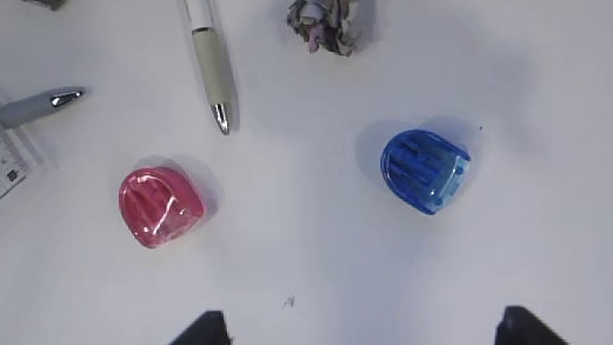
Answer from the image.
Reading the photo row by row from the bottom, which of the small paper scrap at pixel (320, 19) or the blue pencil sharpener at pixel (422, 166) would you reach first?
the blue pencil sharpener
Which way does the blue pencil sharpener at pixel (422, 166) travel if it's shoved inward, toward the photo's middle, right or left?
left
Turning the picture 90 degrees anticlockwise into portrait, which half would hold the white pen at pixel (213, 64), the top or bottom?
bottom
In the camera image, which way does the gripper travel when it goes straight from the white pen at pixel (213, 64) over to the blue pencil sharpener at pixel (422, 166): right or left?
right
